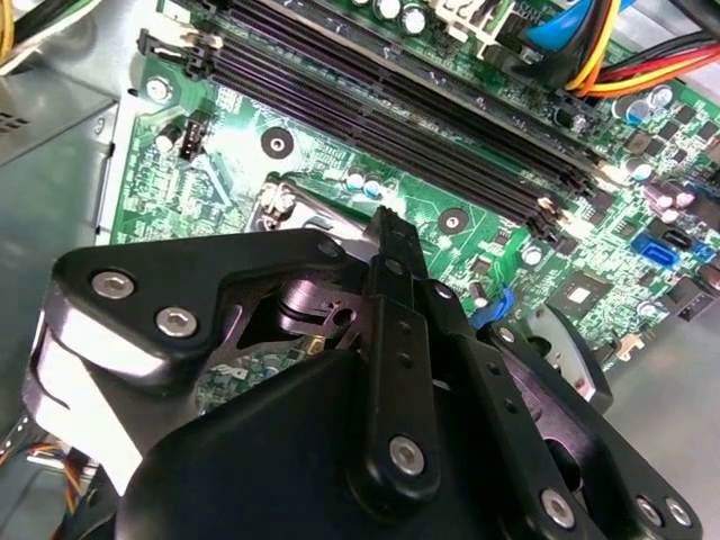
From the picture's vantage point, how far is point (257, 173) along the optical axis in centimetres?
17.0

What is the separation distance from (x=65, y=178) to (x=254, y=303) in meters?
0.092

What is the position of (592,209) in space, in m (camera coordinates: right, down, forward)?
(0.093, -0.023, 0.177)

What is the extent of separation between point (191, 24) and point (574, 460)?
0.155 m

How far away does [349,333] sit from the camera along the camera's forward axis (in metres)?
0.110

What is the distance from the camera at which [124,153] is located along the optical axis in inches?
6.77

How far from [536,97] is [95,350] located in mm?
151

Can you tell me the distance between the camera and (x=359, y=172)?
16.9cm

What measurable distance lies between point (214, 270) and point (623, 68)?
117mm

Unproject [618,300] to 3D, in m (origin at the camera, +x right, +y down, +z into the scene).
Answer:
(0.119, 0.016, 0.203)

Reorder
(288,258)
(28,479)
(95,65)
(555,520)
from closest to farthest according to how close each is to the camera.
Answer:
(555,520) < (288,258) < (95,65) < (28,479)

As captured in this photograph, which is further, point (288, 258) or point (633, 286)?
point (633, 286)

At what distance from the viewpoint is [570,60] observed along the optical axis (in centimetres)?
11.5

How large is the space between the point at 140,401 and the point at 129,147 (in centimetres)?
12.6

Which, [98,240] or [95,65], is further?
[98,240]

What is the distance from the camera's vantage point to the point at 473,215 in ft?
0.590

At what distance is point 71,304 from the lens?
0.065 metres

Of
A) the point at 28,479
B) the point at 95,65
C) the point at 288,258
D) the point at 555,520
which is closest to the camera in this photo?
the point at 555,520

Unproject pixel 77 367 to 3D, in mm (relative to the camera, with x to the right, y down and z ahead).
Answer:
(-44, 16, 69)

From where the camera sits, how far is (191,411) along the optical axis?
71 mm

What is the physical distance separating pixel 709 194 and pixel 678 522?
0.444 ft

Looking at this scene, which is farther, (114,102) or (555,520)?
(114,102)

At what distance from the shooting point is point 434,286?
5.14 inches
